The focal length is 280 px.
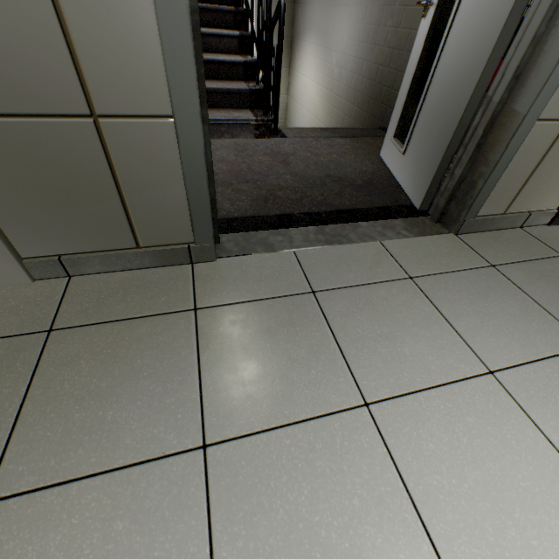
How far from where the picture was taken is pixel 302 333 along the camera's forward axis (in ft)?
3.50

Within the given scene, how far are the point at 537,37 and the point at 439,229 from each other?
34.8 inches

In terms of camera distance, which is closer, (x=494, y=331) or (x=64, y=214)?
(x=64, y=214)

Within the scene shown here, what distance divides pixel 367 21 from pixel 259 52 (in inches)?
72.9

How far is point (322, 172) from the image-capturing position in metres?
2.17

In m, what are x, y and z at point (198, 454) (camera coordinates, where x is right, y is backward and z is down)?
(-0.22, -0.76, 0.47)

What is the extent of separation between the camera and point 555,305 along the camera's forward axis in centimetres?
128

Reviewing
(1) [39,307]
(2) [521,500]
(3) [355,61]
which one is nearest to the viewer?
(2) [521,500]

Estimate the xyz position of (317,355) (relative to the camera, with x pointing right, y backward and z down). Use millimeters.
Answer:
(136, -1001, 274)

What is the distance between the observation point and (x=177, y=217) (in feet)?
3.77

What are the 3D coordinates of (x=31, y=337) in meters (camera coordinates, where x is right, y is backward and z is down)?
(-0.86, -0.97, 0.20)

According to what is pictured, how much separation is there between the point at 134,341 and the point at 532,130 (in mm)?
1951

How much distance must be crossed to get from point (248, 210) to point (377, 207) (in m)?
0.84

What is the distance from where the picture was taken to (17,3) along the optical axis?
0.67m

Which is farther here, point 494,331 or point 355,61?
point 355,61

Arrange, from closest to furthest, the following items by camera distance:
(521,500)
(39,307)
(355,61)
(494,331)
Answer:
1. (521,500)
2. (39,307)
3. (494,331)
4. (355,61)

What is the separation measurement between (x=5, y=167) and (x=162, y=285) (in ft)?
2.01

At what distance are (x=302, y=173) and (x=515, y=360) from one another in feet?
5.61

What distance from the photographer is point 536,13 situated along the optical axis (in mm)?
1114

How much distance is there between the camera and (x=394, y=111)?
2.26 m

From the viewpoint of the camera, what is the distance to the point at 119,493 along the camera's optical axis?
27.0 inches

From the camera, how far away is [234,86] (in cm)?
256

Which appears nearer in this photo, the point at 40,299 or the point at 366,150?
the point at 40,299
